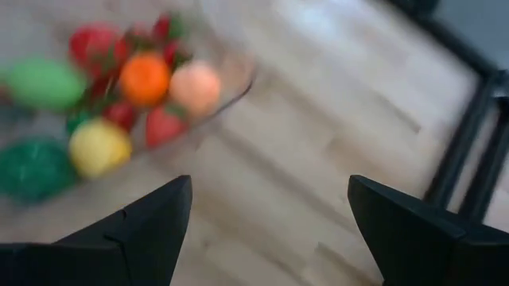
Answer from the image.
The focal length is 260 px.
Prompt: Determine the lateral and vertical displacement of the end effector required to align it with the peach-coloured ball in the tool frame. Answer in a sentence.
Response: 0.072 metres to the left and 0.016 metres up should do it.

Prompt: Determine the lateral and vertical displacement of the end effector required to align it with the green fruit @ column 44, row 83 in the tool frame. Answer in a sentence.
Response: 0.214 metres to the left and 0.023 metres up should do it.

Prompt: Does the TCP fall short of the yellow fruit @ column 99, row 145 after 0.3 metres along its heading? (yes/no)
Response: No

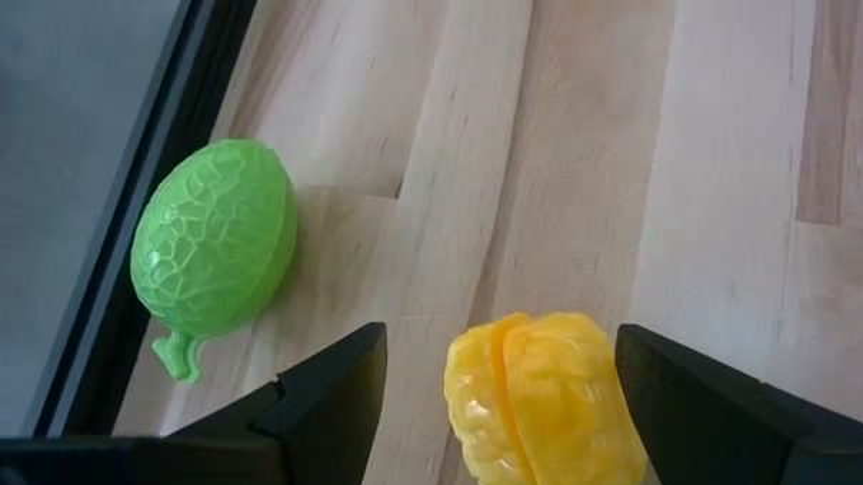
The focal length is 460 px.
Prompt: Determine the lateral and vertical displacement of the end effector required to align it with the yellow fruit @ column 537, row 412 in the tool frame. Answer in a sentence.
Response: 0.008 metres to the right and 0.016 metres down should do it.

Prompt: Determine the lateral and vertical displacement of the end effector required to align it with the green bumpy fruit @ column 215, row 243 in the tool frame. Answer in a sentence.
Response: 0.085 metres to the left and 0.012 metres up should do it.

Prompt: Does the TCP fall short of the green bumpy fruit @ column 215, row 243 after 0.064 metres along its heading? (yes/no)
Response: No

